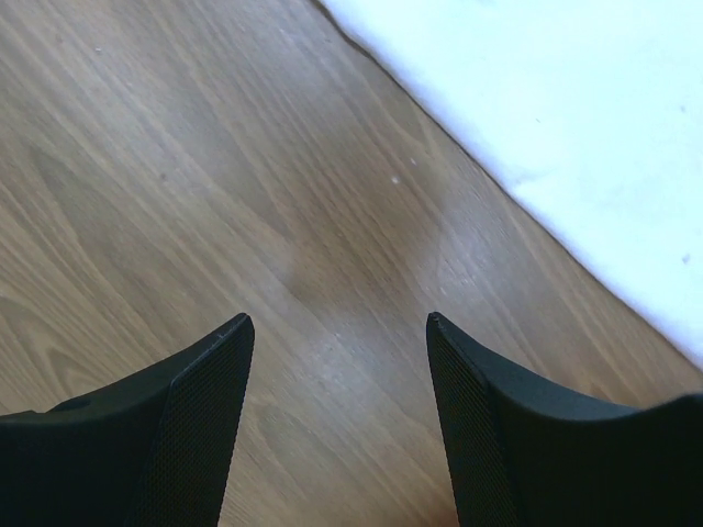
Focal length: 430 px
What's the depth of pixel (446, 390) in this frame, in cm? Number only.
12.1
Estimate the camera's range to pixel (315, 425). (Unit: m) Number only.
0.220
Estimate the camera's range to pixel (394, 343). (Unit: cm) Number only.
20.7
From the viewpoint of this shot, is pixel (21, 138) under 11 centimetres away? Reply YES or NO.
NO
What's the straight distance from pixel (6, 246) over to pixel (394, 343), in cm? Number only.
19.0
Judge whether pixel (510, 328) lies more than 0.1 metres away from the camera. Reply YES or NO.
YES
